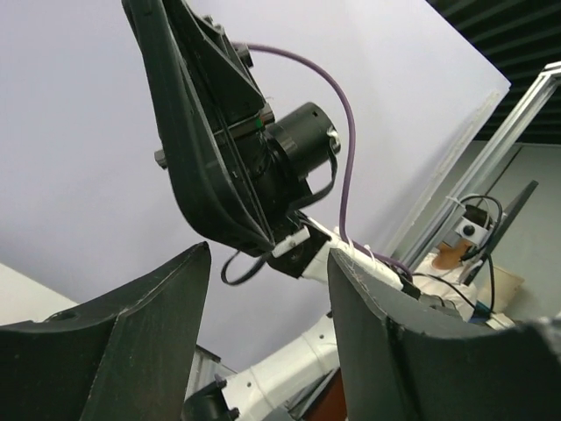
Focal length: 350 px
- distance camera the surface at column 541, row 253
Options: 508.1cm | 1921.8cm | 261.3cm | 988.2cm
- 261.3cm
- From where this photo was taken, how far away is the surface at column 60, row 108?
Options: 64.3cm | 30.0cm | 138.0cm
- 64.3cm
- Say the depth of the surface at column 283, row 24.
Options: 234.3cm | 127.2cm | 69.0cm
- 69.0cm
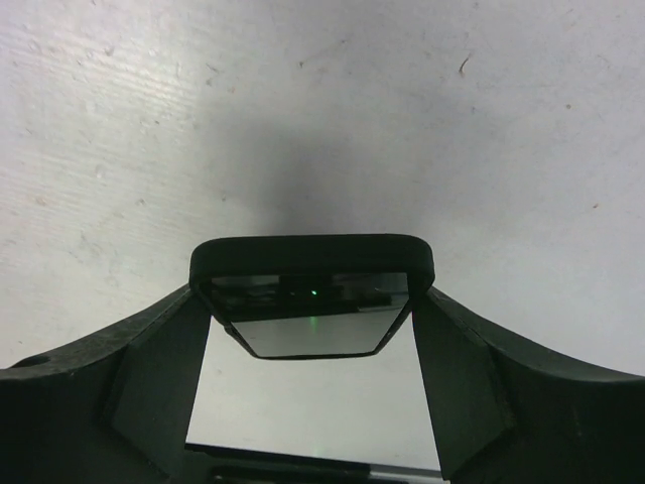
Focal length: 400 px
- distance camera the surface at column 565, row 70
Options: 16.2cm | 10.6cm
- 16.2cm
- From where this photo was taken, how far away is the surface at column 357, row 421?
Options: 15.4cm | 126.5cm | 62.7cm | 31.1cm
- 31.1cm
- Say the depth of the surface at column 605, row 210.
Options: 4.5cm | 9.6cm | 44.8cm | 20.8cm
- 20.8cm
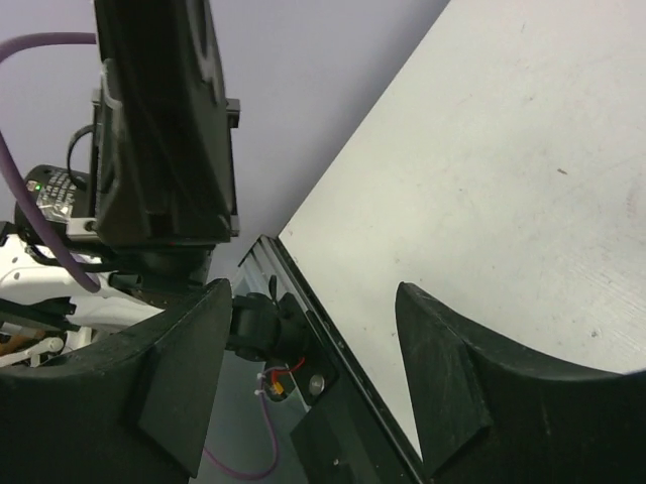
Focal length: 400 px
- distance camera the surface at column 204, row 350
Options: 25.5cm | 11.7cm | 5.4cm
- 11.7cm
- From where this photo was taken, how far away is the surface at column 271, row 288?
Options: 24.7cm | 66.9cm | 40.6cm | 15.0cm
- 66.9cm
- Say the depth of the surface at column 541, row 299.
Options: 40.9cm | 112.6cm | 24.7cm | 67.9cm
- 40.9cm
